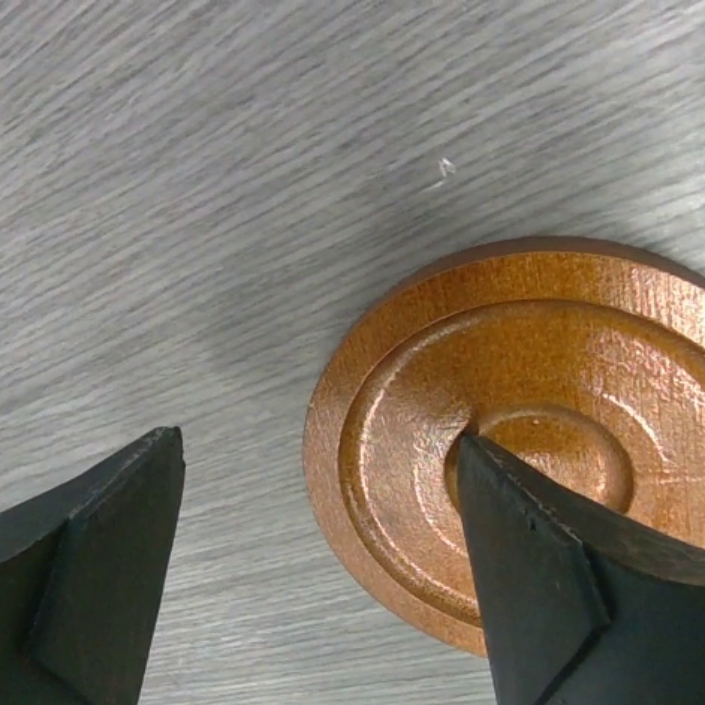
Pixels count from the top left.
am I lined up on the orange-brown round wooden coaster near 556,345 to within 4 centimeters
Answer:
no
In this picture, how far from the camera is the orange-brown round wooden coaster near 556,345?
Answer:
13.1 centimeters
